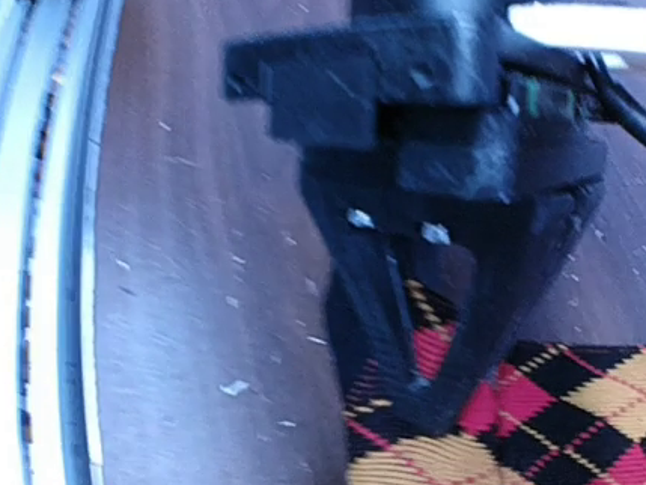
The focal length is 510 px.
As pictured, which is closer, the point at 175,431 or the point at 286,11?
the point at 175,431

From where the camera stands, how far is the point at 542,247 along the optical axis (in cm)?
10.1

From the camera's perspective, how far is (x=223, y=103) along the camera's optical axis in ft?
0.754

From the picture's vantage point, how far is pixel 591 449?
0.150 meters

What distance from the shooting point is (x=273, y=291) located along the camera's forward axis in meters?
0.188

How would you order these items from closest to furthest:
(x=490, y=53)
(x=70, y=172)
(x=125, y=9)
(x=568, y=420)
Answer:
(x=490, y=53) < (x=568, y=420) < (x=70, y=172) < (x=125, y=9)

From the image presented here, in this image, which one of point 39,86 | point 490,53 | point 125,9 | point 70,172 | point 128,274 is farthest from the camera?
point 125,9

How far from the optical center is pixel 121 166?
21.1 centimetres

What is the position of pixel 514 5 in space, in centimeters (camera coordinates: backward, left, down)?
(-9.1, -3.8, -4.8)

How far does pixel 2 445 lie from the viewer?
0.503ft

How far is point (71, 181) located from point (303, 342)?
0.410ft

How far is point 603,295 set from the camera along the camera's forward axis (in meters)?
0.193

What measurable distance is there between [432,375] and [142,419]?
0.102 m

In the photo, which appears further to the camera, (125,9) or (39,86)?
(125,9)

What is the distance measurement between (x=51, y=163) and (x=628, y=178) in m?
0.277

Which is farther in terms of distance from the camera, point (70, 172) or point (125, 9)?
point (125, 9)

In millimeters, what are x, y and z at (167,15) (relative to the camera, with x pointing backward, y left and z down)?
(-260, 89, -127)

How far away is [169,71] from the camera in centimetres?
23.9

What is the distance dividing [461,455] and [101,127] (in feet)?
0.667

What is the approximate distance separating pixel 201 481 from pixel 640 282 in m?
0.197

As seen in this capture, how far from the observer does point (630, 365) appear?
161 millimetres

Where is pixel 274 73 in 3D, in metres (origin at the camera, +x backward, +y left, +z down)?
(-0.094, 0.009, -0.032)

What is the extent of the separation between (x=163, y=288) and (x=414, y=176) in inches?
5.18
